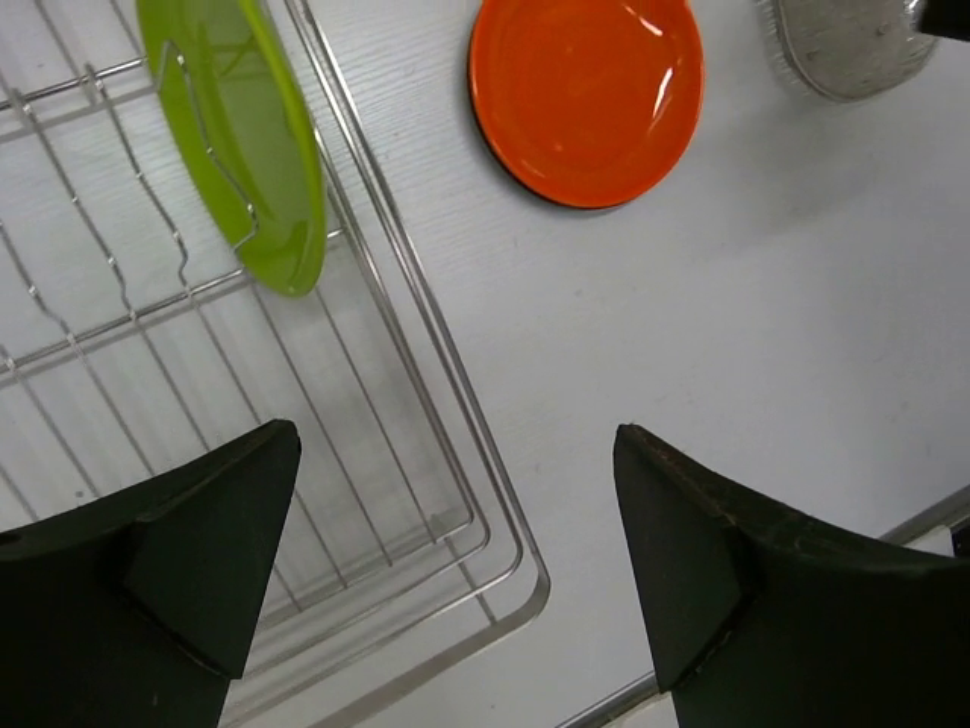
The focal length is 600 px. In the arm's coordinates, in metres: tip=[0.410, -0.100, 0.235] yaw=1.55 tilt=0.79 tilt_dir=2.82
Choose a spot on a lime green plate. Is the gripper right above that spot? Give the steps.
Lime green plate: at (231, 94)
Going straight down, the gripper lands at: (360, 349)
Error right in the image ≈ -0.057 m
Error up in the image ≈ 0.109 m
Image right, in the arm's axes = (cos(yaw), sin(yaw)) = (cos(1.55), sin(1.55)) = (0.021, 1.000)
Image up, in the arm's axes = (-sin(yaw), cos(yaw)) = (-1.000, 0.021)
Move = error right × image right + error up × image up = -0.057 × (0.021, 1.000) + 0.109 × (-1.000, 0.021) = (-0.110, -0.055) m
Target = tip + move = (0.410, -0.100) + (-0.110, -0.055) = (0.300, -0.155) m
Distance to move = √((-0.110)² + (-0.055)²) = 0.123 m
Lined up (within 0.02 m)? 0.123 ≥ 0.02, so no
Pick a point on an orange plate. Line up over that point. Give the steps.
Orange plate: at (587, 87)
Going straight down, the gripper lands at: (360, 349)
Error right in the image ≈ 0.139 m
Error up in the image ≈ 0.158 m
Image right, in the arm's axes = (cos(yaw), sin(yaw)) = (cos(1.55), sin(1.55)) = (0.021, 1.000)
Image up, in the arm's axes = (-sin(yaw), cos(yaw)) = (-1.000, 0.021)
Move = error right × image right + error up × image up = 0.139 × (0.021, 1.000) + 0.158 × (-1.000, 0.021) = (-0.155, 0.142) m
Target = tip + move = (0.410, -0.100) + (-0.155, 0.142) = (0.255, 0.042) m
Distance to move = √((-0.155)² + 0.142²) = 0.210 m
Lined up to begin with (within 0.02 m)? 0.210 ≥ 0.02, so no
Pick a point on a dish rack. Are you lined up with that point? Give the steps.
Dish rack: at (146, 352)
Going straight down, the gripper lands at: (360, 349)
Error right in the image ≈ -0.117 m
Error up in the image ≈ 0.002 m
Image right, in the arm's axes = (cos(yaw), sin(yaw)) = (cos(1.55), sin(1.55)) = (0.021, 1.000)
Image up, in the arm's axes = (-sin(yaw), cos(yaw)) = (-1.000, 0.021)
Move = error right × image right + error up × image up = -0.117 × (0.021, 1.000) + 0.002 × (-1.000, 0.021) = (-0.004, -0.117) m
Target = tip + move = (0.410, -0.100) + (-0.004, -0.117) = (0.406, -0.217) m
Distance to move = √((-0.004)² + (-0.117)²) = 0.117 m
Lined up (within 0.02 m)? 0.117 ≥ 0.02, so no
